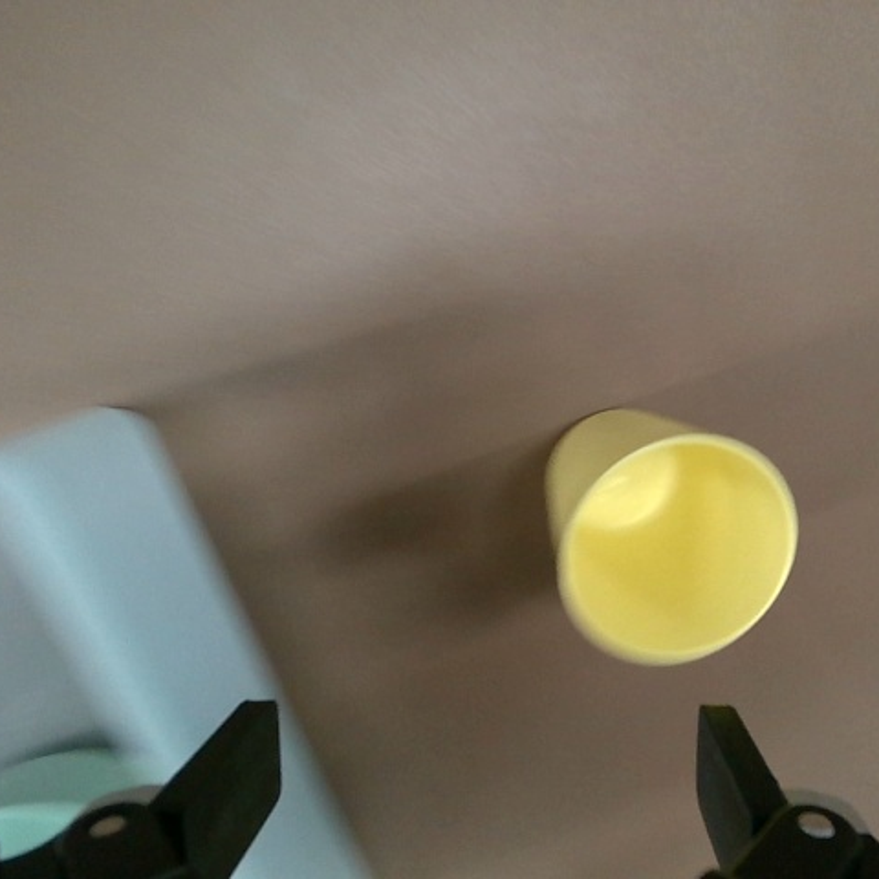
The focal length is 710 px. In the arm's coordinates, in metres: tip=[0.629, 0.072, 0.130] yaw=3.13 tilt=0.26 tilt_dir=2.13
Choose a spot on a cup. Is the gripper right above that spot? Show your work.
Cup: at (671, 517)
Spot straight below the gripper: (463, 498)
Error right in the image ≈ 0.084 m
Error up in the image ≈ -0.008 m
Image right, in the arm's axes = (cos(yaw), sin(yaw)) = (cos(3.13), sin(3.13)) = (-1.000, 0.012)
Image up, in the arm's axes = (-sin(yaw), cos(yaw)) = (-0.012, -1.000)
Move = error right * image right + error up * image up = 0.084 * (-1.000, 0.012) + (-0.008) * (-0.012, -1.000) = (-0.084, 0.009) m
Target = tip + move = (0.629, 0.072) + (-0.084, 0.009) = (0.545, 0.081) m
Length of the move = sqrt((-0.084)^2 + 0.009^2) = 0.084 m
Lined up (within 0.02 m)? 0.084 >= 0.02, so no
